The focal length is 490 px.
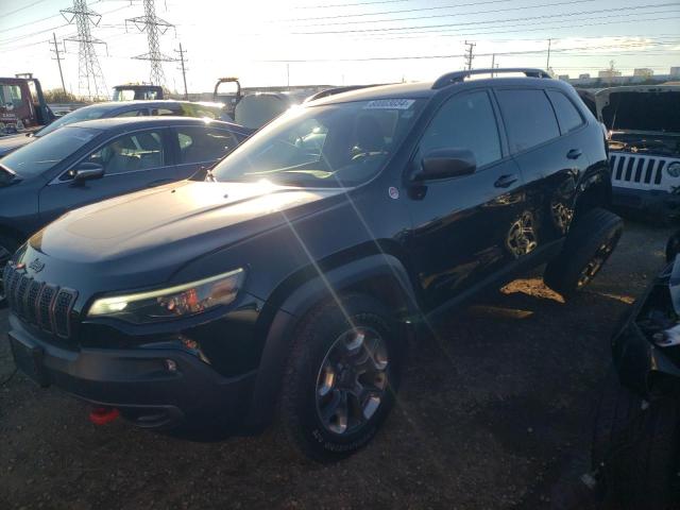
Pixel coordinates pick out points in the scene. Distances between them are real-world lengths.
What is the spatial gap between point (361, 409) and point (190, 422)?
0.90 metres

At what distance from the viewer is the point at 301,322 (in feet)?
7.16

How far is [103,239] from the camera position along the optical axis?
226cm

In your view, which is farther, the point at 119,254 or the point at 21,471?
the point at 21,471

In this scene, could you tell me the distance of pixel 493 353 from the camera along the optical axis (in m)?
3.54

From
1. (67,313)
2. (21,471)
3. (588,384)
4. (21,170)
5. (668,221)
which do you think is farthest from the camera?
(668,221)

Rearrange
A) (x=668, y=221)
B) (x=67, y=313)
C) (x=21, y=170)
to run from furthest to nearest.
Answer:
(x=668, y=221) > (x=21, y=170) > (x=67, y=313)

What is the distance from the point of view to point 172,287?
1.92 metres

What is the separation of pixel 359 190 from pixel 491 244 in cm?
110

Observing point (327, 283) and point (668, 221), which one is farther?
point (668, 221)

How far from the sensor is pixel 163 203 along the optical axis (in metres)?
2.73

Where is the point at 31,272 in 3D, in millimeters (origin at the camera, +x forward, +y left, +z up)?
(2297, 1437, -82)

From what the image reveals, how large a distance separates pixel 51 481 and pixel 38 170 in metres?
3.34

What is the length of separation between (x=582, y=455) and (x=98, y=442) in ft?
8.36

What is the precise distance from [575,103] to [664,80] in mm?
48636

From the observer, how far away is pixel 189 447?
2.65 m

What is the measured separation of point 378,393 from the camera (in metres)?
2.58

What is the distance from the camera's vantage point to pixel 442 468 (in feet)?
8.04

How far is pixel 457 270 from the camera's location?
9.67 feet

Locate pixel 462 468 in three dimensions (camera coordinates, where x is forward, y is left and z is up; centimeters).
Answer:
(244, -61, -105)

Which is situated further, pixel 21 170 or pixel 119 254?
pixel 21 170

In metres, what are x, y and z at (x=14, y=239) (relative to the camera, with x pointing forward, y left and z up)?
(4.47, 2.95, 0.14)

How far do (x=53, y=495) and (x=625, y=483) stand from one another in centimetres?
249
